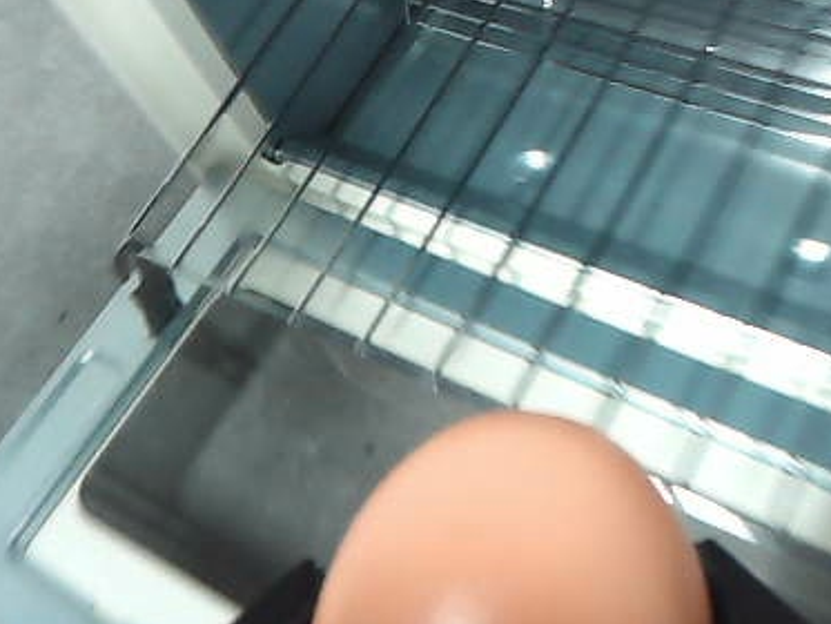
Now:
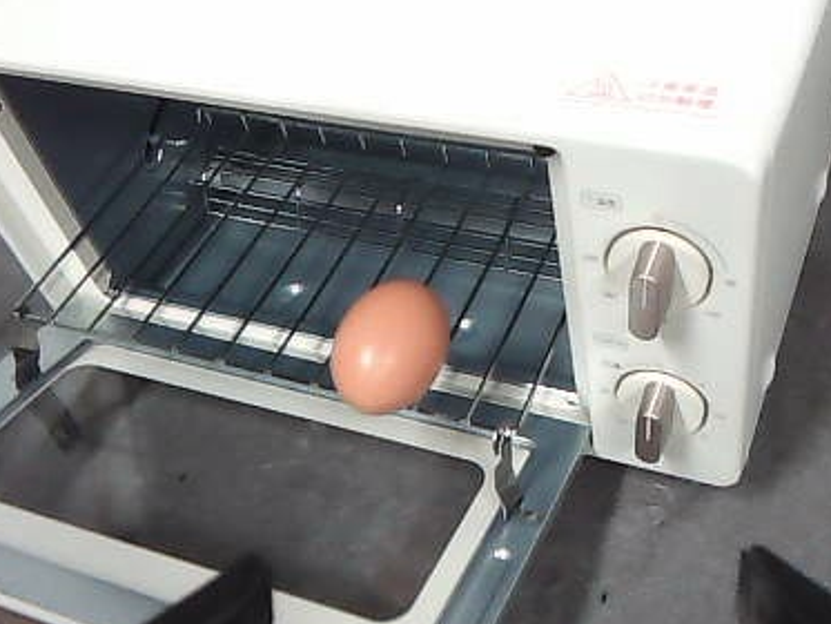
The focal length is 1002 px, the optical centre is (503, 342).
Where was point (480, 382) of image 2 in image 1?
out of view
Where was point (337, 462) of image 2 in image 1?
hidden
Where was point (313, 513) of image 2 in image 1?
hidden
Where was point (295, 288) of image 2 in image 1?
[524, 159]
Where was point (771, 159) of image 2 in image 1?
out of view
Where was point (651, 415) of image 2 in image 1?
out of view
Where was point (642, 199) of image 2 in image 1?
out of view
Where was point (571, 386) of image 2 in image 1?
out of view
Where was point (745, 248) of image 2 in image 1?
out of view
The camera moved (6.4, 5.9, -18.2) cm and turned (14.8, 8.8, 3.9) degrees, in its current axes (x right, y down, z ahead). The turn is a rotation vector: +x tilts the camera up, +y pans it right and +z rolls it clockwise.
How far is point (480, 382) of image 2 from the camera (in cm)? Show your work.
In image 1: out of view, so can't triangulate
Depth by eye ≈ 43.8 cm
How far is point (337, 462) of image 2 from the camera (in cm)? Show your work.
In image 1: hidden, so can't triangulate
Depth by eye ≈ 49.1 cm
